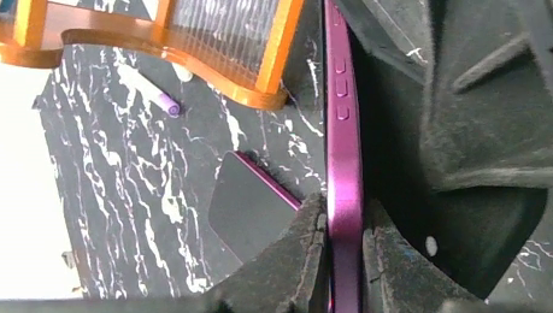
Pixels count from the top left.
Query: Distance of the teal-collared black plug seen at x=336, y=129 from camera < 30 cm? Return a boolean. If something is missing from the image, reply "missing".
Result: missing
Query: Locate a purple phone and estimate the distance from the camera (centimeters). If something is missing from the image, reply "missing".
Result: x=342, y=130, 13.6 cm
